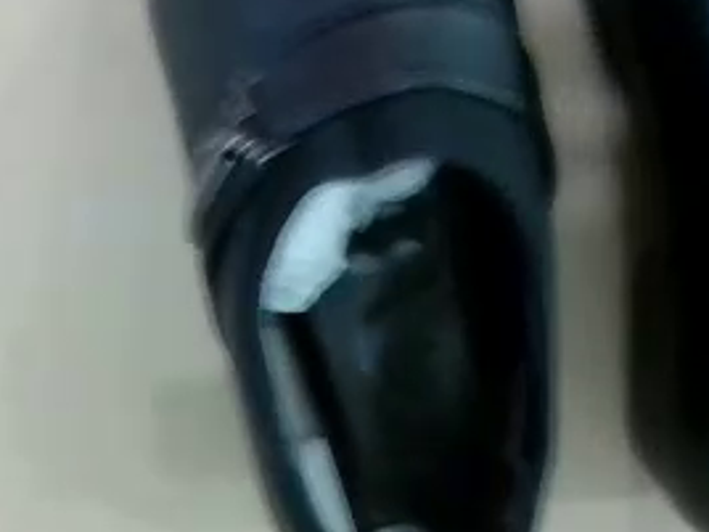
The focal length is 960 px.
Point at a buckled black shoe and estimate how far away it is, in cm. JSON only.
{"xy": [350, 80], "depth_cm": 17.7}
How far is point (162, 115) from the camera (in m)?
0.262
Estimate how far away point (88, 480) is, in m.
0.291
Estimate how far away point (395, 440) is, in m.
0.236
